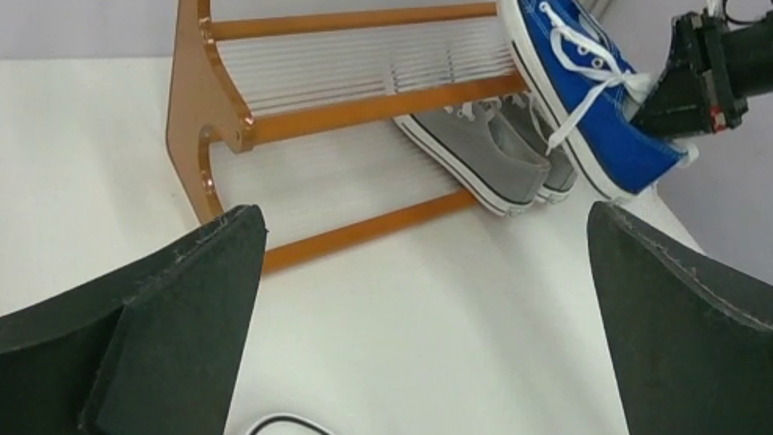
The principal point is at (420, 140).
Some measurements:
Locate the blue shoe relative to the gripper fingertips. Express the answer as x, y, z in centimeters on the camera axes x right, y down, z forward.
[13.2, -8.0, 37.9]

